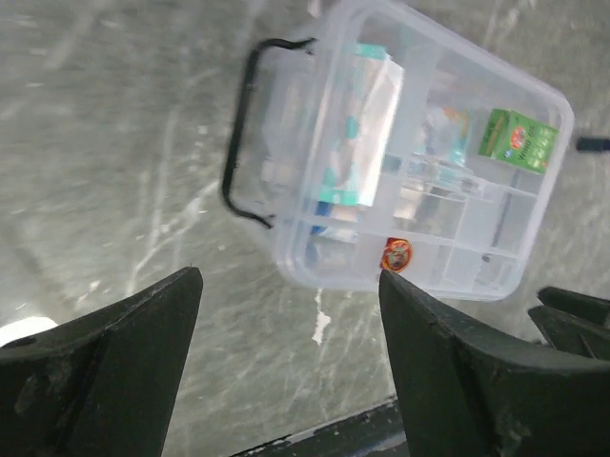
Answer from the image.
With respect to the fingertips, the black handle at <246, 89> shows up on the left side of the frame.
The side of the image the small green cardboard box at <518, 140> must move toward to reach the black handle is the left.
